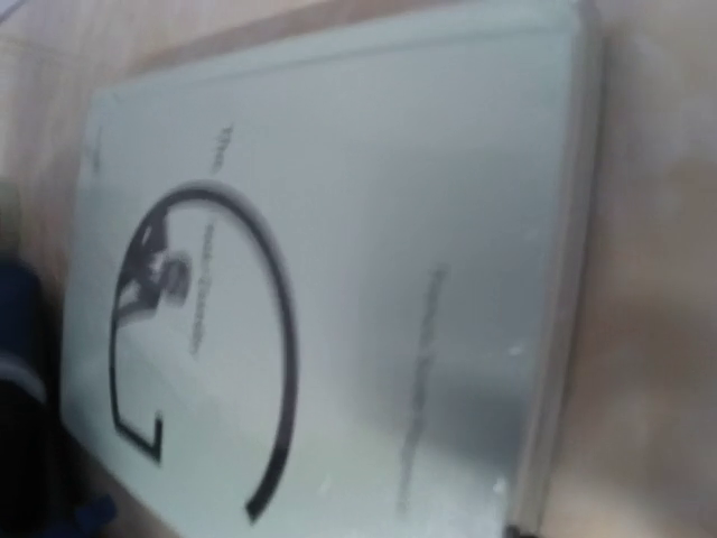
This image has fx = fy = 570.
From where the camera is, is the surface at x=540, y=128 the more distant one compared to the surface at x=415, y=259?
no
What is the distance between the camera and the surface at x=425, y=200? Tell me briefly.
About 13.2 centimeters.
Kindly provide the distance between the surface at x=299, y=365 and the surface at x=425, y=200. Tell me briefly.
I get 5.6 centimeters.
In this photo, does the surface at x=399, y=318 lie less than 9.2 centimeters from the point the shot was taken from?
no
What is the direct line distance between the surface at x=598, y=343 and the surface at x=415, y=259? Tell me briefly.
Roughly 4.6 centimeters in a straight line.
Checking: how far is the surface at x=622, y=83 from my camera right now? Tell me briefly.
It's 10.3 centimeters away.
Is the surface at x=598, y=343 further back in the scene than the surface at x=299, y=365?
no
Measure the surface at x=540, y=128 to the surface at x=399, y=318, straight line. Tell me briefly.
Estimated: 5.5 centimeters.
